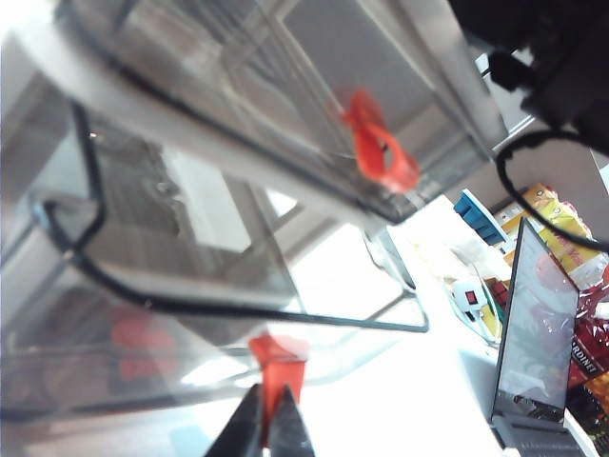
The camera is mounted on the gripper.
deeper of pixel column 552, row 154 and pixel column 171, row 407: pixel column 552, row 154
deeper of pixel column 529, row 345 and pixel column 381, row 92: pixel column 529, row 345
deeper of pixel column 577, row 105 and pixel column 449, row 321: pixel column 449, row 321
pixel column 488, row 125 to pixel column 449, row 321 dist (inches): 17.9
viewer distance to pixel column 488, row 125 (inches): 5.5
pixel column 577, row 105 to pixel column 381, row 92 dist (inches): 2.2
